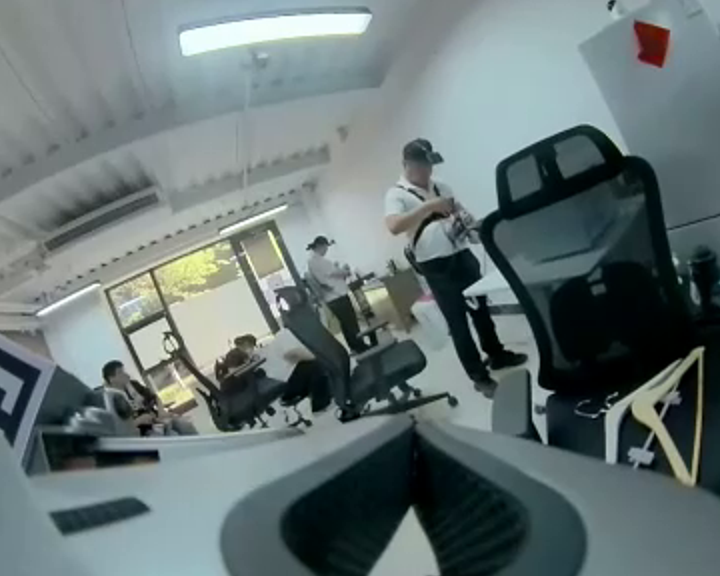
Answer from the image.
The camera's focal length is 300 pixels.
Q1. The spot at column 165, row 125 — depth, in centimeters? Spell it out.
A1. Two hundred ten centimetres

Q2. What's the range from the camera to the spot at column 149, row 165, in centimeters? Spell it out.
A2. Two hundred seventy-one centimetres

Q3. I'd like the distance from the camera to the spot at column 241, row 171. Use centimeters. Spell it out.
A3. Three hundred eighty centimetres

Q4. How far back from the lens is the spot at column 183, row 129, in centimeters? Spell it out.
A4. Two hundred twenty-two centimetres

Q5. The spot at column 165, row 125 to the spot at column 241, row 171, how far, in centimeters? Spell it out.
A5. One hundred seventy-two centimetres

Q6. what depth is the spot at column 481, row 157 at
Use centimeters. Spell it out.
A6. Two hundred twelve centimetres

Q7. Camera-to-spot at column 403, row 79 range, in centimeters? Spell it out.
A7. Two hundred forty-six centimetres

